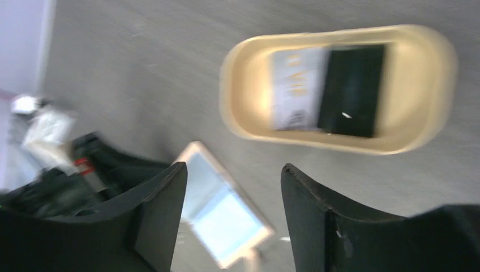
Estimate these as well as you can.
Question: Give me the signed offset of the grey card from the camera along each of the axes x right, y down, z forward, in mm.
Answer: 67, -79, 261

